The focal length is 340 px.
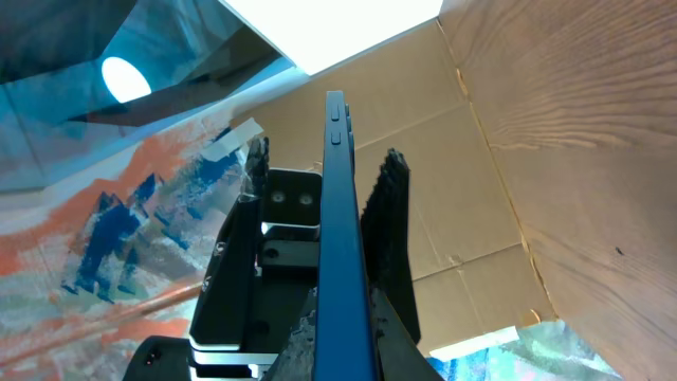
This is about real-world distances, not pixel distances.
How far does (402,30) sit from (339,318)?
904 mm

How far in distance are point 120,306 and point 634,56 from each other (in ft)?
4.502

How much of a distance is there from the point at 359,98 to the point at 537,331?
77.6 cm

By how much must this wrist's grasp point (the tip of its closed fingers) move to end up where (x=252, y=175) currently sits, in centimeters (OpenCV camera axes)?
(-3.1, -4.0, 3.6)

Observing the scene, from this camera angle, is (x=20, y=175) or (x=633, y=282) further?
(x=20, y=175)

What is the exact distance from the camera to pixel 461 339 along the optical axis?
36.52 inches

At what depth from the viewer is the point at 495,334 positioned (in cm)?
90.9

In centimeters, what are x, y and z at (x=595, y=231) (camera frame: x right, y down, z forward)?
(37.3, 6.1, 48.8)

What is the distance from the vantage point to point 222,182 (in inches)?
39.53

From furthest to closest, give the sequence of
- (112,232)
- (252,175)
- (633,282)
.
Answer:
(112,232) → (633,282) → (252,175)

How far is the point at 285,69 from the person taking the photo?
0.934 m

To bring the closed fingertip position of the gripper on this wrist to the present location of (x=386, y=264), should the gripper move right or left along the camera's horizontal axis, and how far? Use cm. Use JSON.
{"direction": "right", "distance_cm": 2.0}

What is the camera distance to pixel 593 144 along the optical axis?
406 millimetres

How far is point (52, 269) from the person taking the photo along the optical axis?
3.804 ft

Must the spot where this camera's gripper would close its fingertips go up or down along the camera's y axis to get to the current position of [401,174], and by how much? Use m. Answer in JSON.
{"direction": "up", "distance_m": 0.040}

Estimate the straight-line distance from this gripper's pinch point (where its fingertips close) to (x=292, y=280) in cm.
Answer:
7.4

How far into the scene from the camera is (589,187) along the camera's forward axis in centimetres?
45.4

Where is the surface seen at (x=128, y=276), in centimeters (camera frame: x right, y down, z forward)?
(-67.0, 28.5, 110.4)

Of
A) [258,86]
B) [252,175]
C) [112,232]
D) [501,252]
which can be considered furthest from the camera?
[112,232]

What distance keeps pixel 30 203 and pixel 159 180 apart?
1.666ft

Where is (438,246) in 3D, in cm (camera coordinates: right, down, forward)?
(27.3, 15.1, 90.8)

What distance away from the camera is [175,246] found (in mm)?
1056

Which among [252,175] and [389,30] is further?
[389,30]

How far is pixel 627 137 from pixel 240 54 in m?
0.791

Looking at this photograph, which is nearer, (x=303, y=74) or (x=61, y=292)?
(x=303, y=74)

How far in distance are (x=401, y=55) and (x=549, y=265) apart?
0.606m

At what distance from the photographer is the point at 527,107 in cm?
54.5
